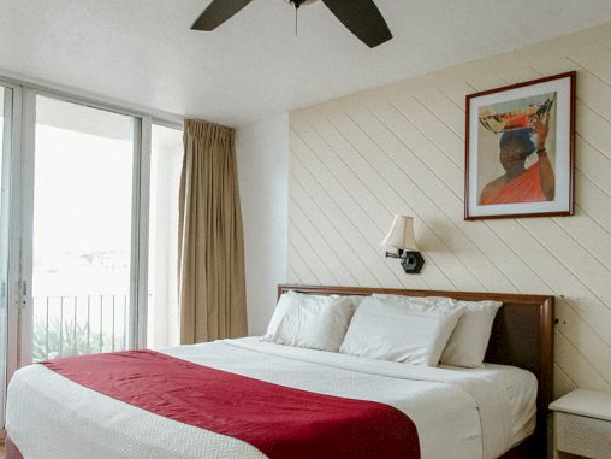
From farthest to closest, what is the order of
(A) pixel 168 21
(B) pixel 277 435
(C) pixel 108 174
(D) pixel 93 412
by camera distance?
(C) pixel 108 174, (A) pixel 168 21, (D) pixel 93 412, (B) pixel 277 435

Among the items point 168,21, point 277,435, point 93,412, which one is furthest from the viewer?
point 168,21

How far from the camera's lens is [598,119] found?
108 inches

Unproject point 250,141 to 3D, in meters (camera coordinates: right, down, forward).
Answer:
(-0.50, -0.80, 4.72)

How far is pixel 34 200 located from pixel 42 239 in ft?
0.92

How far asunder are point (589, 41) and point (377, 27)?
1340 millimetres

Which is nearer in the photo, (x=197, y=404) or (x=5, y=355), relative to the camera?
(x=197, y=404)

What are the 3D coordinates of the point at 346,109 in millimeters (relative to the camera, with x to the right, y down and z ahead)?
(313, -909, 3929)

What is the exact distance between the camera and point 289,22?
272 cm

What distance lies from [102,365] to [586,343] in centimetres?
249

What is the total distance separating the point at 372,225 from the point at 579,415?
1.78 metres

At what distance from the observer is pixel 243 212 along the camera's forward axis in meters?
4.78

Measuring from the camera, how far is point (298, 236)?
4.22 m

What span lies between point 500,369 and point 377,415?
1174mm

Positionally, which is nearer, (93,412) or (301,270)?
(93,412)

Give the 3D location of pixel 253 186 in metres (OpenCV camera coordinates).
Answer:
(-0.47, -0.39, 4.69)

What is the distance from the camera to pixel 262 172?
4597 mm

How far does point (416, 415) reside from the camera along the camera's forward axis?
6.39ft

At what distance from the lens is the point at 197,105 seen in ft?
13.6

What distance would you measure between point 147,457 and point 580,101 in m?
2.69

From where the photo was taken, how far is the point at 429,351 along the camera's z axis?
274cm

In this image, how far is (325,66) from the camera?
3355 millimetres

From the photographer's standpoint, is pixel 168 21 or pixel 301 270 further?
pixel 301 270
